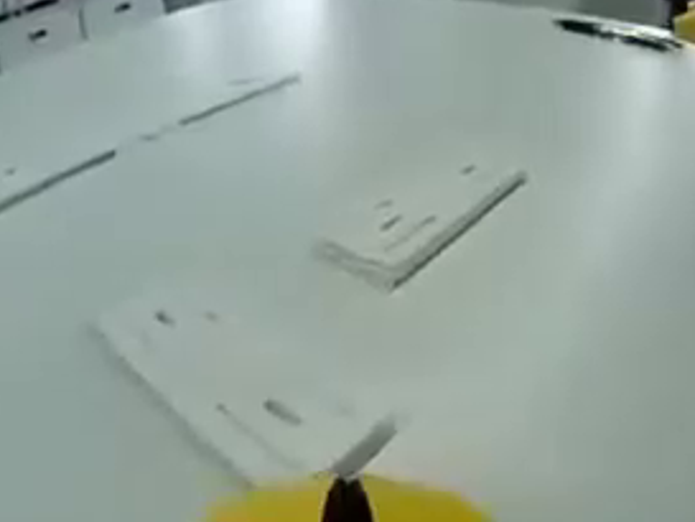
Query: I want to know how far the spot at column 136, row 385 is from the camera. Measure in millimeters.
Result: I'd say 170 mm.
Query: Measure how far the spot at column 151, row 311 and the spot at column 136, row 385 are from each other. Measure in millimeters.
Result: The distance is about 40 mm.
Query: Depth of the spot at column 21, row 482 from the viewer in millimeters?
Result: Close to 137 mm.
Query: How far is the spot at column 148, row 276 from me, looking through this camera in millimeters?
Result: The spot at column 148, row 276 sits about 223 mm away.
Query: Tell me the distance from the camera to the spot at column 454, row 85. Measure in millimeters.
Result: Approximately 414 mm.
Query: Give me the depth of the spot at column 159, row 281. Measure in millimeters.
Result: It's roughly 219 mm from the lens.
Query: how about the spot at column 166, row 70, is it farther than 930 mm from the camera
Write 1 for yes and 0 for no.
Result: 0
